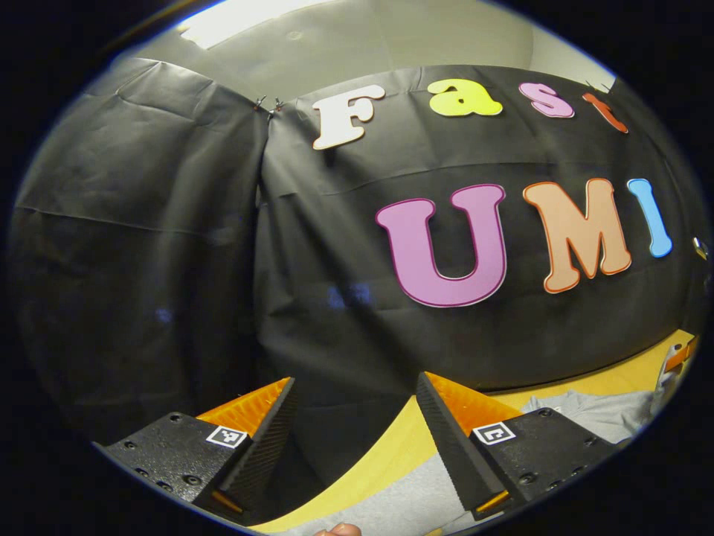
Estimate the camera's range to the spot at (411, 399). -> 23.3 in
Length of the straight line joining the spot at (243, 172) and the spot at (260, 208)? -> 5.6 in
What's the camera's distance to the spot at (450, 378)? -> 22.2 in
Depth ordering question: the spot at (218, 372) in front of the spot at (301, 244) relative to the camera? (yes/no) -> yes
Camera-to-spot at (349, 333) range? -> 24.7 in
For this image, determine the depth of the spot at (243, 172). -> 23.8 in
